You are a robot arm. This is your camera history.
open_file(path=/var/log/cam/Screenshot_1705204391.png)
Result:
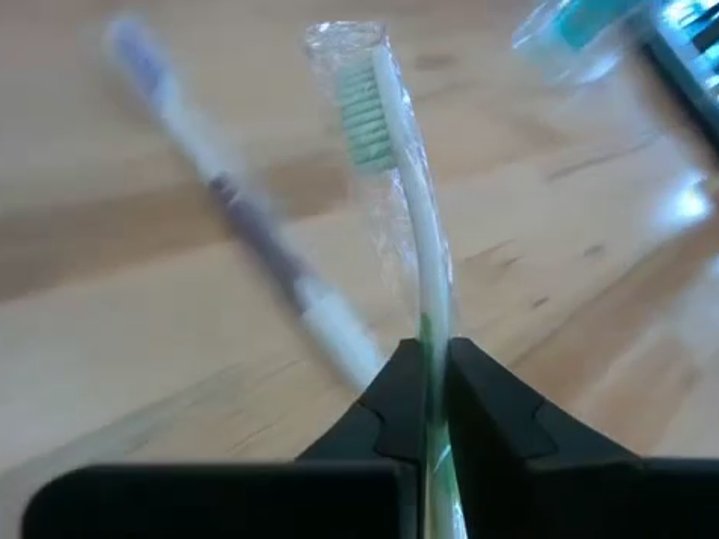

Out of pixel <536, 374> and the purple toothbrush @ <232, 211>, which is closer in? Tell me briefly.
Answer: Of pixel <536, 374> and the purple toothbrush @ <232, 211>, the shallower in depth is the purple toothbrush @ <232, 211>.
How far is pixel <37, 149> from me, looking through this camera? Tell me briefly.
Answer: The range from the camera to pixel <37, 149> is 16.9 centimeters.
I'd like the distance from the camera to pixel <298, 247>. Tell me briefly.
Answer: Pixel <298, 247> is at a depth of 19.9 centimeters.
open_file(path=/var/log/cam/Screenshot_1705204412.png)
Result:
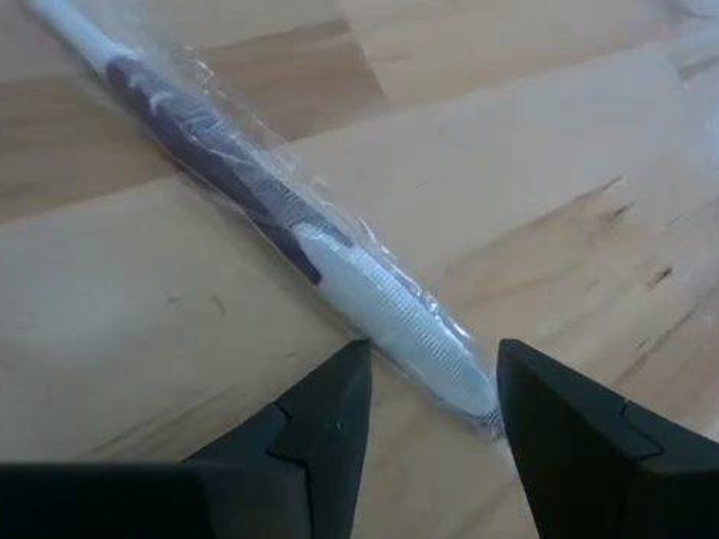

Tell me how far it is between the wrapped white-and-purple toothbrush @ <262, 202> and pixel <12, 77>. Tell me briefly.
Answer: The vector from the wrapped white-and-purple toothbrush @ <262, 202> to pixel <12, 77> has a length of 4.7 centimeters.
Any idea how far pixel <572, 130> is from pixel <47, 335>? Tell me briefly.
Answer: In the real scene, pixel <572, 130> and pixel <47, 335> are separated by 14.0 centimeters, point to point.
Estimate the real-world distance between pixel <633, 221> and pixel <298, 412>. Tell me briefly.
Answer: The distance from pixel <633, 221> to pixel <298, 412> is 12.3 centimeters.
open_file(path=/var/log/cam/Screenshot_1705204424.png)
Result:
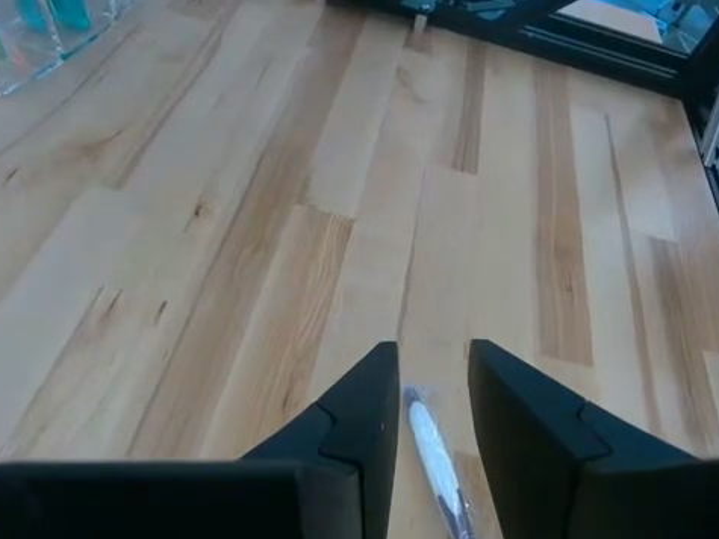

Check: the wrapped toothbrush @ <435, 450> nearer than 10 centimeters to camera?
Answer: no
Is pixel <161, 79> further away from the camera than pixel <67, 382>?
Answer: yes
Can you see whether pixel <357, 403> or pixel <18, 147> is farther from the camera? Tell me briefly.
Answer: Of pixel <357, 403> and pixel <18, 147>, the camera is farther from pixel <18, 147>.
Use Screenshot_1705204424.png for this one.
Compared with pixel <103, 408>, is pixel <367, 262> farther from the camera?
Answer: yes
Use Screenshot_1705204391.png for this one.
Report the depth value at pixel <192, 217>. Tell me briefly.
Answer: From the lens, pixel <192, 217> is about 18.4 centimeters away.
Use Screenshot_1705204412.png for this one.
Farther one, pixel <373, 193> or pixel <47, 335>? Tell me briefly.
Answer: Depth comparison of pixel <373, 193> and pixel <47, 335>: the farther is pixel <373, 193>.
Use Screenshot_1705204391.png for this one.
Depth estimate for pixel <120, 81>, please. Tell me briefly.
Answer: The distance from the camera to pixel <120, 81> is 19.6 centimeters.
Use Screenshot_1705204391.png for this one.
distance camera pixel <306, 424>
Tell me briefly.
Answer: Relative to the camera, pixel <306, 424> sits at a depth of 16.8 centimeters.
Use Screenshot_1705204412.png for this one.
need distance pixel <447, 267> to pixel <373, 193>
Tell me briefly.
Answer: Taking depth into account, pixel <447, 267> and pixel <373, 193> are 2.4 centimeters apart.
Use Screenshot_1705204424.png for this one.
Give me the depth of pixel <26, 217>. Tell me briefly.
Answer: The distance from the camera to pixel <26, 217> is 31.4 centimeters.
